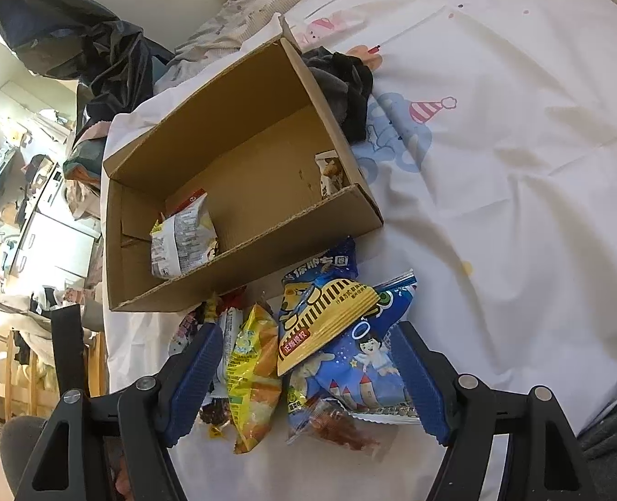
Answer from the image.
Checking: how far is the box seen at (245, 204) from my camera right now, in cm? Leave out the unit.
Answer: 31.1
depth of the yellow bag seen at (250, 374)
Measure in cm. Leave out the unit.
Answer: 16.4
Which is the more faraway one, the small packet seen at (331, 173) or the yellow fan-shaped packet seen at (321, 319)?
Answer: small packet
